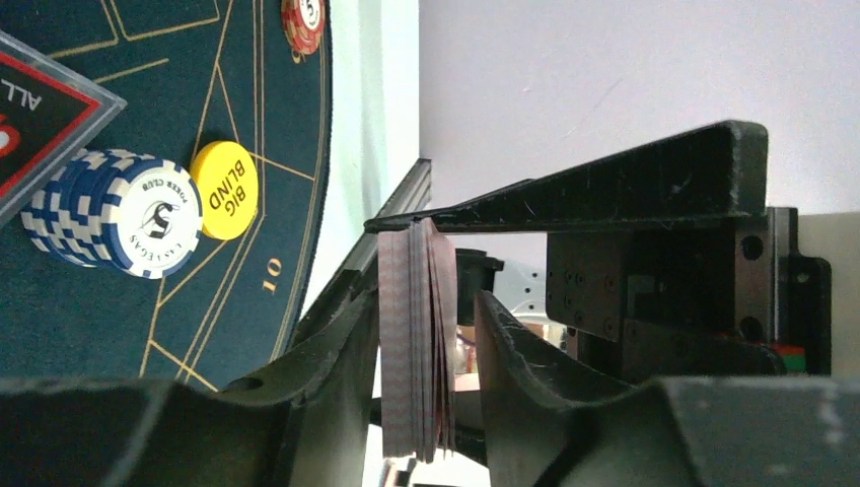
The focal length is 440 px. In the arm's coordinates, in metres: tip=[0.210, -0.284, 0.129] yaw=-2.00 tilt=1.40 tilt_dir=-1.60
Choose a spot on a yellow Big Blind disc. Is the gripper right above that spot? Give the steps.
Yellow Big Blind disc: pixel (222, 166)
Going straight down, the gripper lands at: (425, 296)
Offset right in the picture: about 0.065 m (measured in the arm's xy plane; from this camera angle, the point appears left of the landing spot)
Offset up in the picture: about 0.019 m
Picture right, in the arm's axes = (cos(yaw), sin(yaw)) = (cos(-2.00), sin(-2.00)) = (-0.416, -0.909)
Picture up, in the arm's axes = (-sin(yaw), cos(yaw)) = (0.909, -0.416)
Move = offset right * picture right + offset up * picture up = 0.065 * (-0.416, -0.909) + 0.019 * (0.909, -0.416) = (-0.010, -0.067) m
Target = tip + move = (0.210, -0.284) + (-0.010, -0.067) = (0.200, -0.351) m
Length of the move = sqrt((-0.010)^2 + (-0.067)^2) = 0.068 m
Lined up (within 0.02 m)? 0.068 >= 0.02, so no
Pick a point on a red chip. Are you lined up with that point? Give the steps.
Red chip: pixel (302, 38)
Going straight down, the gripper lands at: (425, 296)
Offset right in the picture: about 0.164 m (measured in the arm's xy plane; from this camera angle, the point appears left of the landing spot)
Offset up in the picture: about 0.073 m
Picture right, in the arm's axes = (cos(yaw), sin(yaw)) = (cos(-2.00), sin(-2.00)) = (-0.416, -0.909)
Picture up, in the arm's axes = (-sin(yaw), cos(yaw)) = (0.909, -0.416)
Move = offset right * picture right + offset up * picture up = 0.164 * (-0.416, -0.909) + 0.073 * (0.909, -0.416) = (-0.002, -0.179) m
Target = tip + move = (0.210, -0.284) + (-0.002, -0.179) = (0.208, -0.463) m
Length of the move = sqrt((-0.002)^2 + (-0.179)^2) = 0.179 m
Lined up (within 0.02 m)? 0.179 >= 0.02, so no
